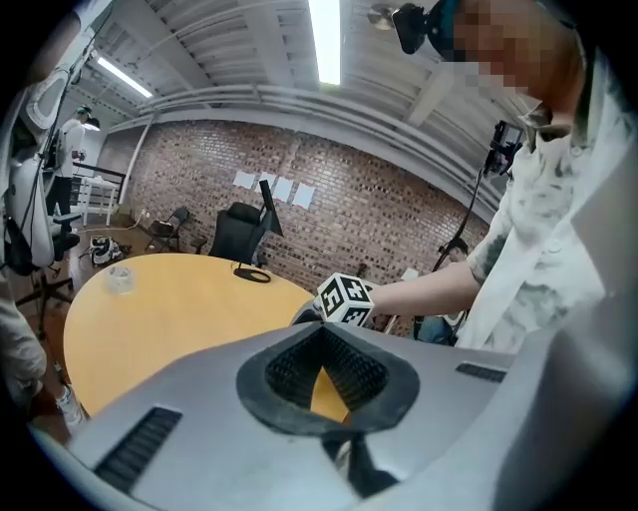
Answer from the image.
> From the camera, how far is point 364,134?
169.7 cm from the camera.
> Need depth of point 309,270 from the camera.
194.3 cm from the camera.
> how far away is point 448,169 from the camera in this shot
Estimated at 149.3 cm.
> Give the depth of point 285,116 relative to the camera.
Point 285,116 sits about 168.1 cm away.
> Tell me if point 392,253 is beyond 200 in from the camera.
no
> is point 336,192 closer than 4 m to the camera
yes
